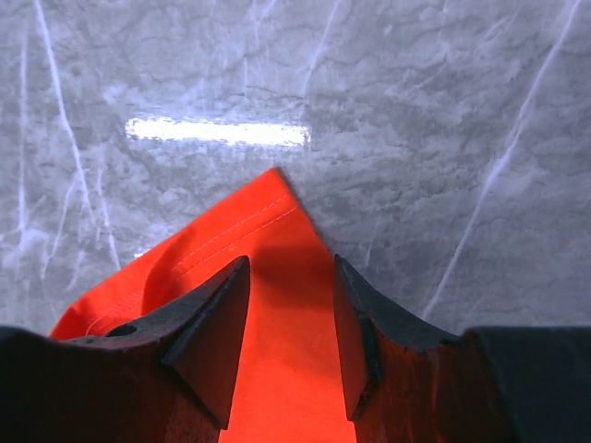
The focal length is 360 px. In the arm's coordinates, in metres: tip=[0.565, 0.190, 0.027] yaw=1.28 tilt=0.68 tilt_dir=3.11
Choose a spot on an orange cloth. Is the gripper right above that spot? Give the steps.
Orange cloth: at (288, 394)
Spot straight below the gripper: (291, 262)
Error right in the image ≈ -0.003 m
Error up in the image ≈ -0.068 m
Image right, in the arm's axes = (cos(yaw), sin(yaw)) = (cos(1.28), sin(1.28)) = (0.287, 0.958)
Image up, in the arm's axes = (-sin(yaw), cos(yaw)) = (-0.958, 0.287)
Move = error right * image right + error up * image up = -0.003 * (0.287, 0.958) + (-0.068) * (-0.958, 0.287) = (0.064, -0.022) m
Target = tip + move = (0.565, 0.190) + (0.064, -0.022) = (0.629, 0.168) m
Length of the move = sqrt(0.064^2 + (-0.022)^2) = 0.068 m
Lined up (within 0.02 m)? 0.068 >= 0.02, so no
